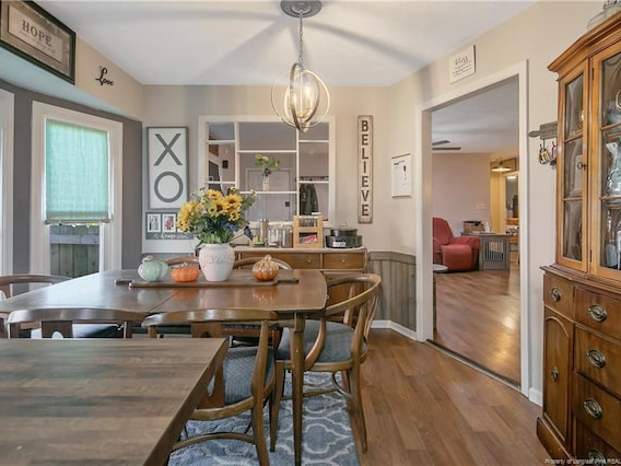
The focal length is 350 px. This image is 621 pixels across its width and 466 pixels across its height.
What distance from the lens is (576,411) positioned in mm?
1556

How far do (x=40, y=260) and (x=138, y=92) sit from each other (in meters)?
1.94

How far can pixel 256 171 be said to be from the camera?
505 centimetres

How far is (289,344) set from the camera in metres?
1.88

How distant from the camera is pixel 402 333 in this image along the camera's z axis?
361 centimetres

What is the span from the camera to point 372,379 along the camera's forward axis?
2.61 m

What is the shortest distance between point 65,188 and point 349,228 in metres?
2.70

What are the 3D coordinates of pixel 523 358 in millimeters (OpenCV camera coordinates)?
(1471, 866, 2408)

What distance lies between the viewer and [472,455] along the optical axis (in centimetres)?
176

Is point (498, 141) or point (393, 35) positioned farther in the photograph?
point (498, 141)

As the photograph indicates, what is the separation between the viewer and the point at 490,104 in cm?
464

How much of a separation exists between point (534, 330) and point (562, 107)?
1432mm

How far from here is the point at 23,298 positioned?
1703 mm

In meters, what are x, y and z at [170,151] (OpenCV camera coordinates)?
(-1.53, -0.89, 3.81)

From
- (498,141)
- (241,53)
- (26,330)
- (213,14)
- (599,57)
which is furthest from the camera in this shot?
(498,141)

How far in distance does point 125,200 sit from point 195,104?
1272mm

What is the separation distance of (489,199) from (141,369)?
9.13m

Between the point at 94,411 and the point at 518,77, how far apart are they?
9.74 ft

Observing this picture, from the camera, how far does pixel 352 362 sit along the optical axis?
178 cm

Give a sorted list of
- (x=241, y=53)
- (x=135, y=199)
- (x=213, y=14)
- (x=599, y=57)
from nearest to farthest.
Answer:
(x=599, y=57) < (x=213, y=14) < (x=241, y=53) < (x=135, y=199)

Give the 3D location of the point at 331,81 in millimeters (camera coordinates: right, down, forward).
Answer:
(226, -1600, 3696)

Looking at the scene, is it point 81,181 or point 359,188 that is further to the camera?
point 359,188

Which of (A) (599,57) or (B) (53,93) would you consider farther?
(B) (53,93)
